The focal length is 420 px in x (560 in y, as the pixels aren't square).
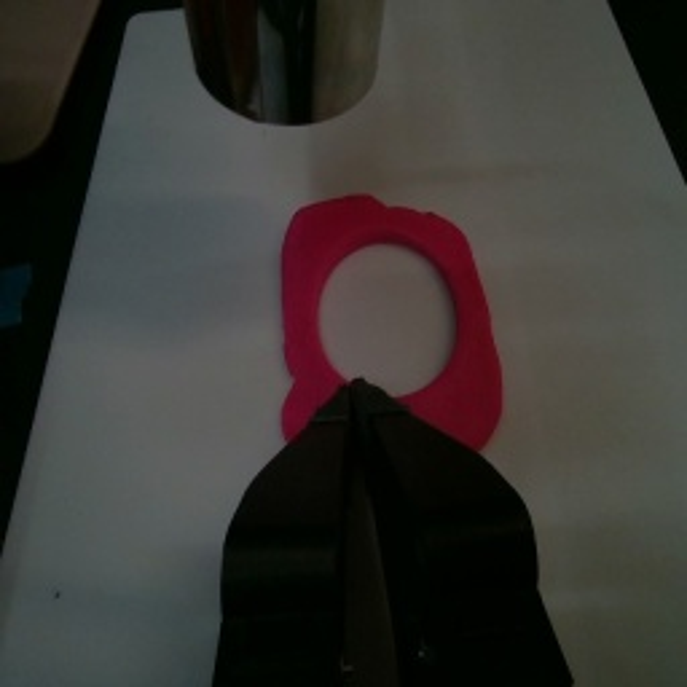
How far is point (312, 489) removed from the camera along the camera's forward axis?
0.279ft

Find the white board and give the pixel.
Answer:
[162, 403]

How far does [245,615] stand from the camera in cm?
7.0

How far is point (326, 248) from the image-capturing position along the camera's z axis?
0.156 metres

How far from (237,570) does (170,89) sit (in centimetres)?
18.5

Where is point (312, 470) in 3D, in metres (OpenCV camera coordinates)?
(-0.007, 0.021, 0.092)

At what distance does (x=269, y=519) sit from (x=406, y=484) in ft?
0.090

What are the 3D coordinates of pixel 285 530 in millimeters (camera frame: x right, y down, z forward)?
(-10, 24, 74)

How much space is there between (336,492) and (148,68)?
19.5 centimetres

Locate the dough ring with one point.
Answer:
(470,336)

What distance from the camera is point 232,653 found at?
0.067 m

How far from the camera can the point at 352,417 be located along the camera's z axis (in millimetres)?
129

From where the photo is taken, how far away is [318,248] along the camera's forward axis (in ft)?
0.511

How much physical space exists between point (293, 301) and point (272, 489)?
0.236ft

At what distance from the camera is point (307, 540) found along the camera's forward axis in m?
0.072

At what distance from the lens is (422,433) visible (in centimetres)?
10.8
